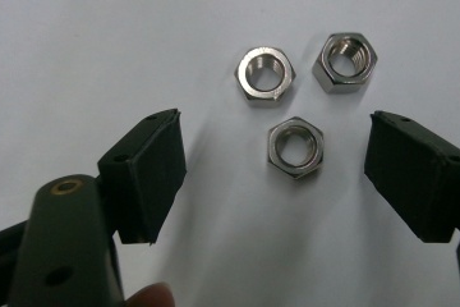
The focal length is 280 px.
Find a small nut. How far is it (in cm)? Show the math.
Location: (263, 56)
Opposite edges: (251, 50), (279, 100)
Size in the image = sqrt((279 - 251)**2 + (100 - 50)**2) = 57 px
Real size ~ 2.1 cm
Depth = focal length * real size / size in the image = 280 * 2.1 / 57 = 10.3 cm
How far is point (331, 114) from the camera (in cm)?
11.5
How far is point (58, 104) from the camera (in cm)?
11.5
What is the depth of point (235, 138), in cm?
11.3
